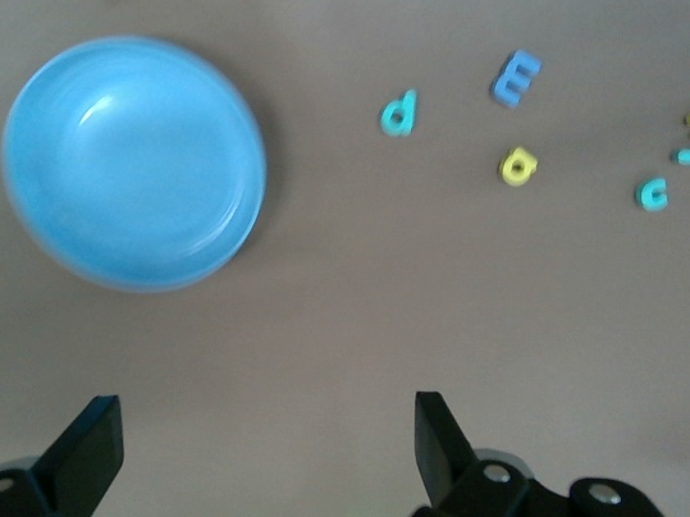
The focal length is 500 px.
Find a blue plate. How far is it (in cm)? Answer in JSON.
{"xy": [135, 165], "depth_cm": 40.2}
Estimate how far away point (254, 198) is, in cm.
39.7
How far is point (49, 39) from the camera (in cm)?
36.9
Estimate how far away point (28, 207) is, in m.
0.393
